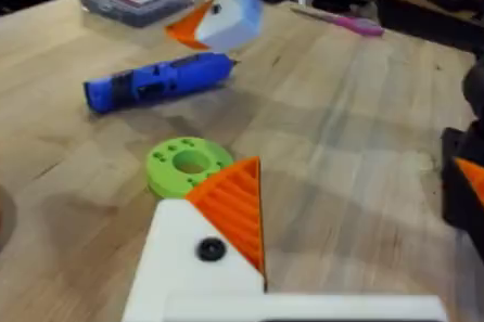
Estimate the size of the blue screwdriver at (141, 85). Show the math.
True size: about 20.6 cm
Edges: (87, 98), (235, 63)
Apparent size = sqrt((235 - 87)^2 + (98 - 63)^2) = 152 px
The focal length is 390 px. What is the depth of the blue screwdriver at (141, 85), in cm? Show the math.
Depth = focal length * true size / apparent size = 390 * 20.6 / 152 = 52.9 cm
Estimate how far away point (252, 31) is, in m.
0.36
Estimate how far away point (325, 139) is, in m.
0.51
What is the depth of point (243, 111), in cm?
53.3
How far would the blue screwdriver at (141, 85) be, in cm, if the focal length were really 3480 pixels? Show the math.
Depth = focal length * true size / apparent size = 3480 * 20.6 / 152 = 471.6 cm
